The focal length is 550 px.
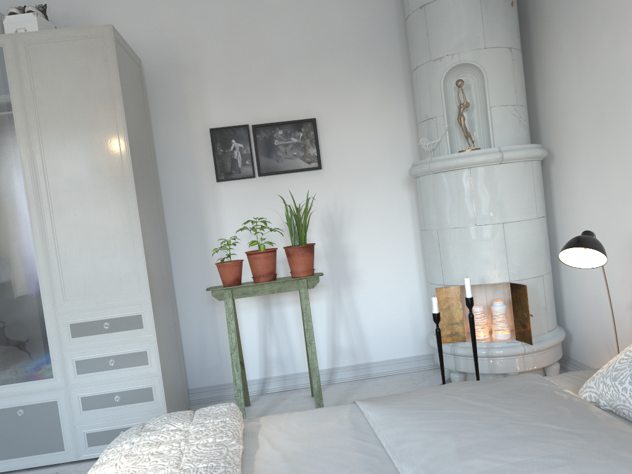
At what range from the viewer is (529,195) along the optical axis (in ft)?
9.61

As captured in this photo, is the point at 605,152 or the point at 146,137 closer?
the point at 605,152

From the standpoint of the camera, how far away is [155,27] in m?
3.45

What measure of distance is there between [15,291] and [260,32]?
10.8 ft

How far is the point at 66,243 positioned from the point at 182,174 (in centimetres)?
96

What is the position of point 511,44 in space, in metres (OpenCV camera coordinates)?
(1.05, -1.09, 2.95)

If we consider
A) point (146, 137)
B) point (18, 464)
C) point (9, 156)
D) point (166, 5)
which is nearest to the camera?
point (18, 464)

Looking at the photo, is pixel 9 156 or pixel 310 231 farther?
pixel 9 156

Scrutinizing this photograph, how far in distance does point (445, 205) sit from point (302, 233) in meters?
0.81

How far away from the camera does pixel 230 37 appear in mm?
3493

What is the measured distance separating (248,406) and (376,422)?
210 centimetres

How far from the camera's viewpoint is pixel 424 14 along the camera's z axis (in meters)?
3.01

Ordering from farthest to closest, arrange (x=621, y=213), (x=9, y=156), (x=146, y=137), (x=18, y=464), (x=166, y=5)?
(x=9, y=156) → (x=166, y=5) → (x=146, y=137) → (x=18, y=464) → (x=621, y=213)

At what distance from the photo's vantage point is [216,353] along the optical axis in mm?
3581

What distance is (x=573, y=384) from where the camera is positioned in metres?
1.60

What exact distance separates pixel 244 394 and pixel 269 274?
2.66 ft

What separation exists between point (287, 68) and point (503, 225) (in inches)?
66.7

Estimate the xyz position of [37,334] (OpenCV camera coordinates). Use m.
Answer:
(-2.56, 0.81, 5.04)

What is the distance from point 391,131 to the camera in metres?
3.61

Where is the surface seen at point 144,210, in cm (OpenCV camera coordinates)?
(-92, -20, 294)

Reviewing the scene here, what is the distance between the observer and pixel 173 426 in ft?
4.79

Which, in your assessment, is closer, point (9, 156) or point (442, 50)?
point (442, 50)

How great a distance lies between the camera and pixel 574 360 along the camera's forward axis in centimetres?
320
